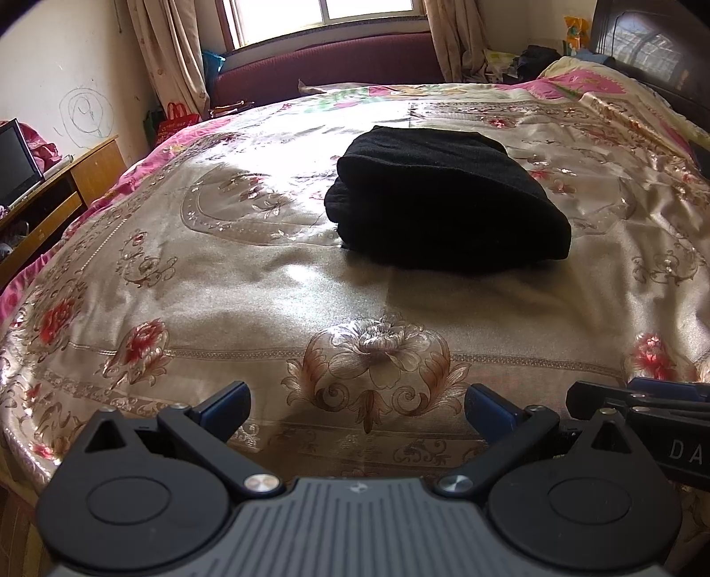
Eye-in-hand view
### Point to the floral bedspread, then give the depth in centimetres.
(x=266, y=302), 24.2 centimeters

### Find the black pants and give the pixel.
(x=448, y=199)

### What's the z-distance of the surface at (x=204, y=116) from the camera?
182.7 centimeters

